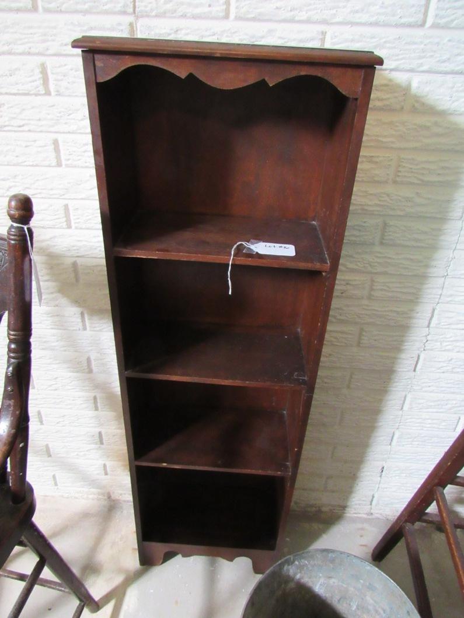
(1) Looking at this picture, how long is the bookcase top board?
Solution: Approx. 18.0 in
